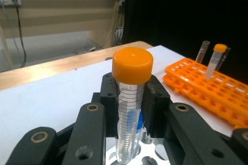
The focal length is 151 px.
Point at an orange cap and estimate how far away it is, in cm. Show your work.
Pixel: (132, 66)
Edges: (112, 66), (152, 66)
Size in the image = 152 - 112 = 40 px
Real size ≈ 2.2 cm
Depth = focal length · real size / size in the image = 151 · 2.2 / 40 = 8.3 cm
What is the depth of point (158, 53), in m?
0.562
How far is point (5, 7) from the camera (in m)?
1.161
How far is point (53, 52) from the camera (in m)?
1.820
